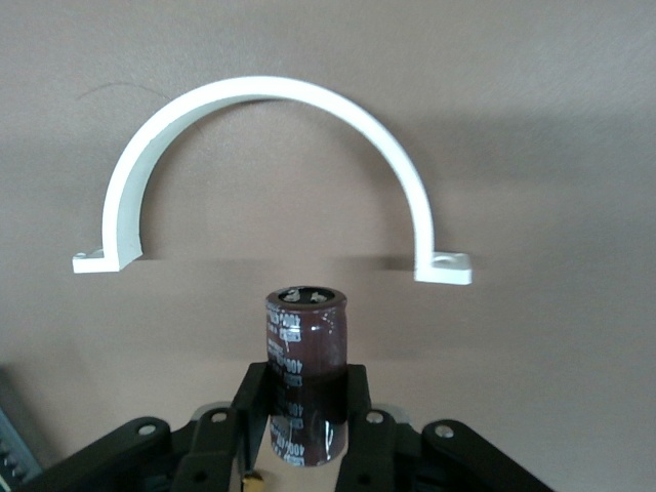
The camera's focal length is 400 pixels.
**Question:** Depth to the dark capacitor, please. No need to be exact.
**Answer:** approx. 0.14 metres

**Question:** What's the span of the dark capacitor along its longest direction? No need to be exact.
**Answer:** approx. 0.06 metres

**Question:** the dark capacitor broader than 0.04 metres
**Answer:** no

